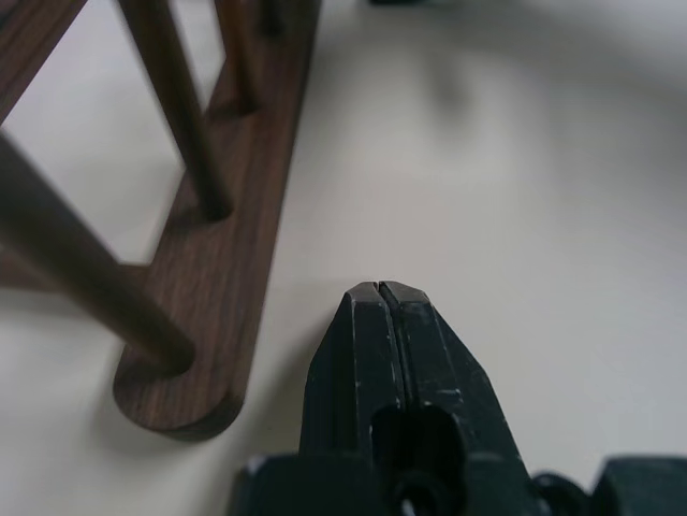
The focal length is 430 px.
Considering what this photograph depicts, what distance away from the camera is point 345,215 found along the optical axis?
0.414 feet

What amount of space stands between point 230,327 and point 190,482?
35mm

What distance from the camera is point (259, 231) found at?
0.347 feet

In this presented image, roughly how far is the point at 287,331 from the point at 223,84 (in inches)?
3.13

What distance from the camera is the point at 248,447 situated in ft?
0.311

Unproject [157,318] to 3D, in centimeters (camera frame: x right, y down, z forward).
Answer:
(-3.3, 1.0, 7.5)

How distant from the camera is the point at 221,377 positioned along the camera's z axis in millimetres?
90

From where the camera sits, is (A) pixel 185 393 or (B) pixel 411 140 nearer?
(A) pixel 185 393

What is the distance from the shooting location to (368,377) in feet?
0.208

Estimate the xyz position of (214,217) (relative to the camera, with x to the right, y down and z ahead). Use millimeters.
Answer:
(-32, -10, 105)

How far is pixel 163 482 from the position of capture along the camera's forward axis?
0.092 metres

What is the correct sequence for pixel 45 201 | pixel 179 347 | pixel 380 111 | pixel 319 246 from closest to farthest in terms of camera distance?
pixel 45 201 < pixel 179 347 < pixel 319 246 < pixel 380 111

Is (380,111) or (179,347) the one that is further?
(380,111)

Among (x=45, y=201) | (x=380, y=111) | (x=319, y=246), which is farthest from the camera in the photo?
(x=380, y=111)

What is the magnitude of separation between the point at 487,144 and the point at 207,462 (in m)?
0.124

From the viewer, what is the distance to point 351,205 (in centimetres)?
12.8

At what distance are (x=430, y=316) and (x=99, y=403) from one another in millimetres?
80

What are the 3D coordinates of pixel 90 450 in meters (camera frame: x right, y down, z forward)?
(-0.057, 0.043, 0.093)

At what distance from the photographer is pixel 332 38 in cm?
16.3

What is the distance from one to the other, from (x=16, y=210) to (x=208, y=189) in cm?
4.2

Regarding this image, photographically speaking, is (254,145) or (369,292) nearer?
(369,292)

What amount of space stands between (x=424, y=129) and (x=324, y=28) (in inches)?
2.47

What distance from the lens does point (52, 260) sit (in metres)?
0.064
